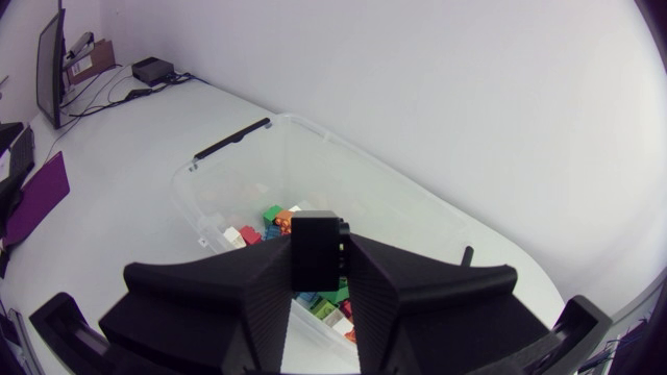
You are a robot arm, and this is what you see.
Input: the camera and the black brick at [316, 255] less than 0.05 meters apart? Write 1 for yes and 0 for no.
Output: 0
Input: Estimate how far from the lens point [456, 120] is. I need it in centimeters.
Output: 40.7
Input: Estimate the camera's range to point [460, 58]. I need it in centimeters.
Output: 33.9
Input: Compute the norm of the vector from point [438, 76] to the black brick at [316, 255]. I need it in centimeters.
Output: 42.3
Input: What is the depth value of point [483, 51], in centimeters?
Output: 30.6
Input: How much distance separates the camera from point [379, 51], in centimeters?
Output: 41.3
